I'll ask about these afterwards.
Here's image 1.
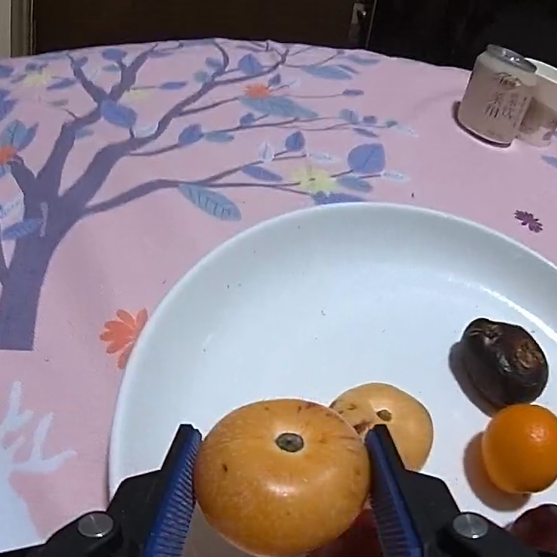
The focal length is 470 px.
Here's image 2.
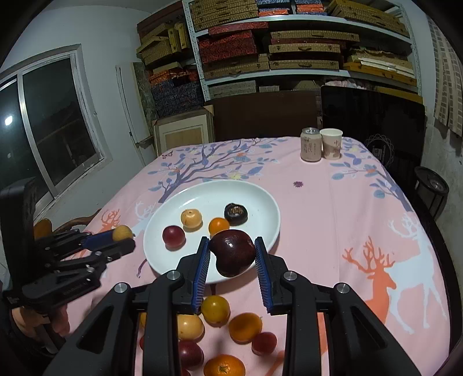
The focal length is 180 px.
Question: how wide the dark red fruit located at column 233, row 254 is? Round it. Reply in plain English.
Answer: 3 cm

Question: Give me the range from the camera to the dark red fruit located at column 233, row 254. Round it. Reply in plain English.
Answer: Somewhere near 11 cm.

